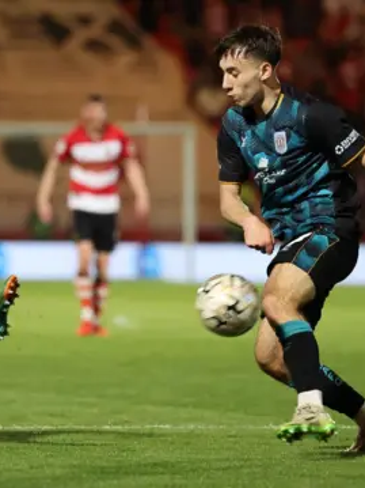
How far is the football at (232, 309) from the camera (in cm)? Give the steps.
Edge pixels: (194, 305), (260, 305)
True size ≈ 27.5 cm
Size in the image = 260 − 194 = 66 px
Focal length ≈ 3240 px
Distance = focal length × true size ÷ size in the image = 3240 × 27.5 ÷ 66 = 1350.0 cm
